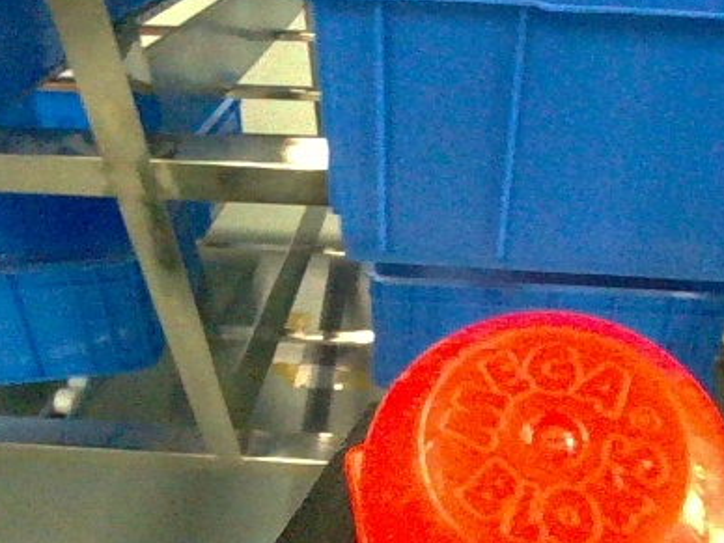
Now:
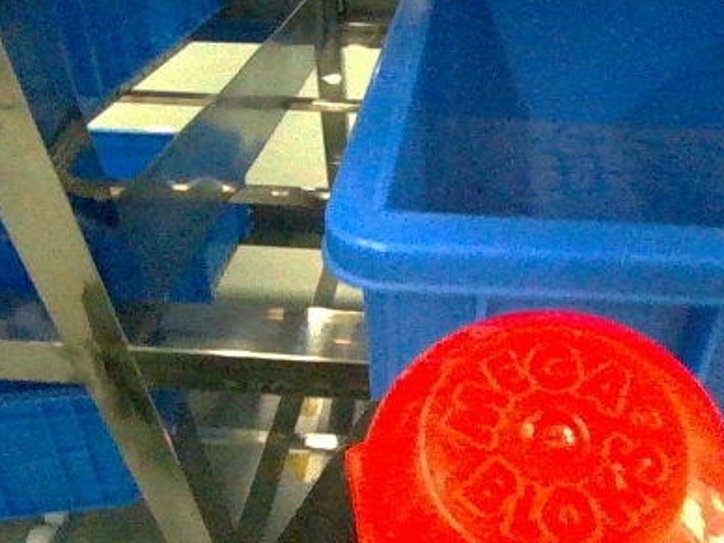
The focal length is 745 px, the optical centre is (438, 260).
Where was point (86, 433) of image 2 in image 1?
[106, 302]
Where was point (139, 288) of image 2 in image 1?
[157, 122]
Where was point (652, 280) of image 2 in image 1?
out of view
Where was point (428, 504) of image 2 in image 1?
on the gripper
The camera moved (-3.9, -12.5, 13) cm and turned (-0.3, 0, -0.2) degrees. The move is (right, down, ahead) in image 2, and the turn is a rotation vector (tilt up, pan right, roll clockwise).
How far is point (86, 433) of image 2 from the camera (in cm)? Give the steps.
In image 1: (106, 302)
Lens distortion: small
With the camera's turn undone = (106, 302) rotated by (0.3, 0, 0.2) degrees = (106, 297)
Parallax in y = 297 − 433 = -136 px
Pixels from centre = 297 − 260 = 37 px
Depth = (focal length × move down − pixels from centre × move ahead) ÷ parallax = (745 × (-12.5) − 37 × 13) ÷ (-136) = (-9312.5 − 481) ÷ (-136) = -9793.5 ÷ (-136) = 72.0 cm
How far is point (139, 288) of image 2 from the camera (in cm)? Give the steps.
In image 1: (157, 122)
Lens distortion: small
With the camera's turn undone = (157, 122) rotated by (0.3, 0, 0.2) degrees = (157, 117)
Parallax in y = 117 − 288 = -171 px
Pixels from centre = 117 − 260 = -143 px
Depth = (focal length × move down − pixels from centre × move ahead) ÷ parallax = (745 × (-12.5) − (-143) × 13) ÷ (-171) = (-9312.5 − (-1859)) ÷ (-171) = -7453.5 ÷ (-171) = 43.6 cm
